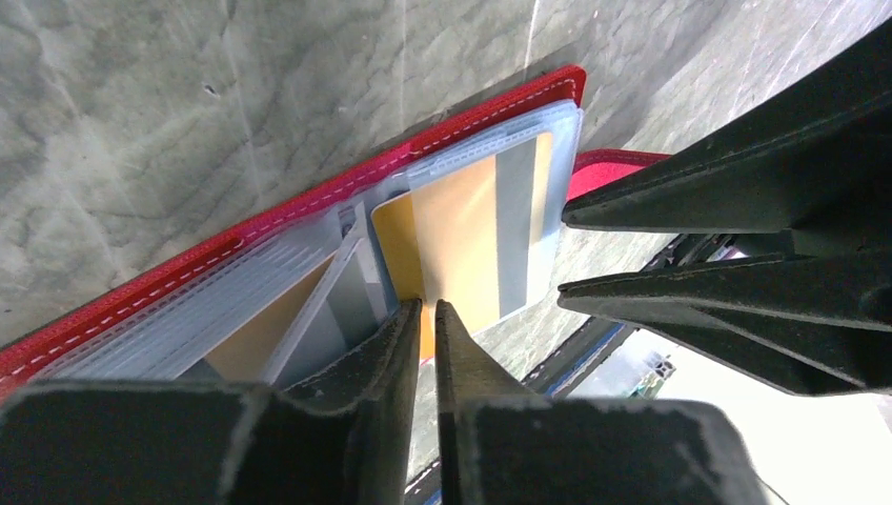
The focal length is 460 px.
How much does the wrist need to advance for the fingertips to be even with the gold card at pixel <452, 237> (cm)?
Around 0.7cm
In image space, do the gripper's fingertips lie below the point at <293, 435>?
No
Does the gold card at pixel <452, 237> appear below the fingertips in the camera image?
No
